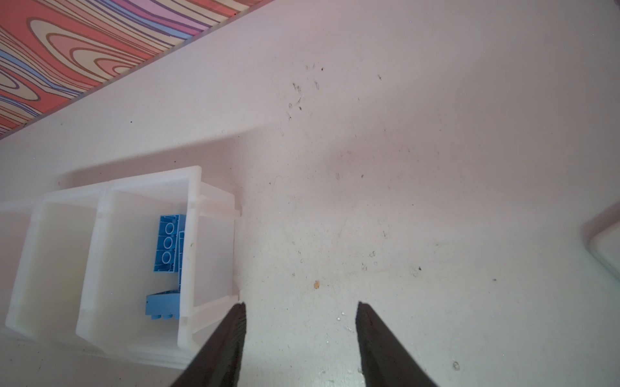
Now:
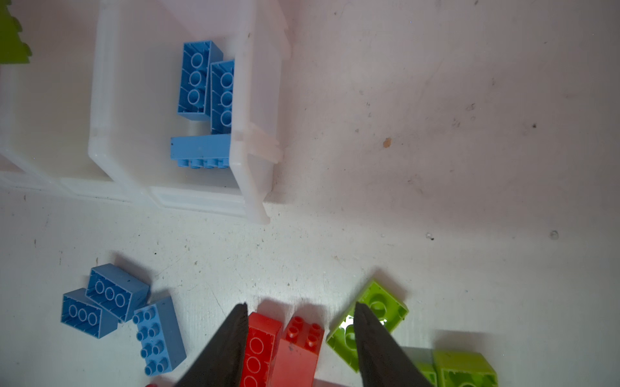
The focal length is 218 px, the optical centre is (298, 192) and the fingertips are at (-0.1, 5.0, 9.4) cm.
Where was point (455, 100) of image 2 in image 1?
[361, 248]
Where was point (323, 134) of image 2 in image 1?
[268, 278]
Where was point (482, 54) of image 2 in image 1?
[373, 213]
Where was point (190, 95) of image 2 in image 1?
[163, 256]
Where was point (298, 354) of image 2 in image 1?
out of view
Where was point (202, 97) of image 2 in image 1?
[173, 258]
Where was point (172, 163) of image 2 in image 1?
[146, 318]
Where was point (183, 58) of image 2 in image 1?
[159, 227]
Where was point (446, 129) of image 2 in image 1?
[358, 272]
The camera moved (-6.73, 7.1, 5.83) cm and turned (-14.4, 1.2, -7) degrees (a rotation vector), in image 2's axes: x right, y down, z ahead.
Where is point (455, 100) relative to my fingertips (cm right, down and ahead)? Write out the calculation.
Same point in image 1: (361, 248)
Lens distortion: small
Corrected for the turn = (361, 248) rotated by (14.4, -1.2, 7) degrees = (350, 199)
Parallax in x = 350 - 455 = -105 px
Pixels from centre = 350 - 298 = 52 px
Depth = (focal length * move right - pixels from centre * move ahead) / parallax = (218 * (-6.73) - 52 * 5.83) / (-105) = (-1467.14 - 303.16) / (-105) = -1770.3 / (-105) = 16.9 cm
Right of the camera ≈ 12.3 cm
Down from the camera ≈ -6.7 cm
Offset = (right, down, depth) - fingertips = (12.3, -6.7, 16.9) - (-0.1, 5.0, 9.4) = (12.4, -11.7, 7.5) cm
Would the fingertips close on that exact spot? no
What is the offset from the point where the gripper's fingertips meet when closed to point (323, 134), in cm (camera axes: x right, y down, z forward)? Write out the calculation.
Same point in image 1: (268, 278)
Lens distortion: small, but non-square pixels can throw off triangulation
Depth by eye ≈ 19.6 cm
Right of the camera ≈ 2.3 cm
Down from the camera ≈ -4.8 cm
Offset = (right, down, depth) - fingertips = (2.3, -4.8, 19.6) - (-0.1, 5.0, 9.4) = (2.4, -9.8, 10.2) cm
Would the fingertips close on that exact spot? no
